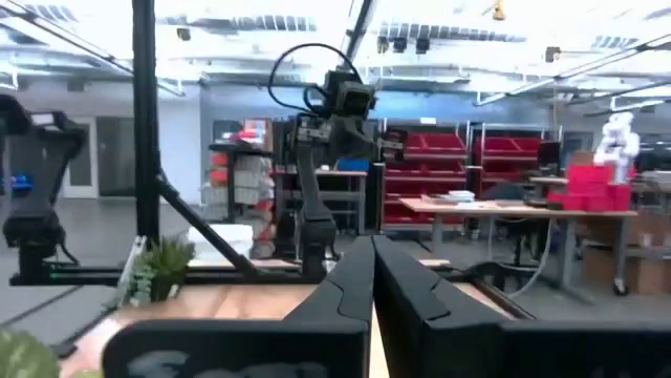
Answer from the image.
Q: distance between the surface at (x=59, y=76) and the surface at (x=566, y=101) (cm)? Around 733.4 cm
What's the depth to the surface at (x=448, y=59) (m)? Around 4.723 m
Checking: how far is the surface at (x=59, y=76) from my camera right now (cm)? Around 480.8 cm
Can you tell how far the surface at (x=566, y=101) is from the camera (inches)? Around 192.0 in
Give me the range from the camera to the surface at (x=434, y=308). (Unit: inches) Around 2.4 in
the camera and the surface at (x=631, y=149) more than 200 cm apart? Yep
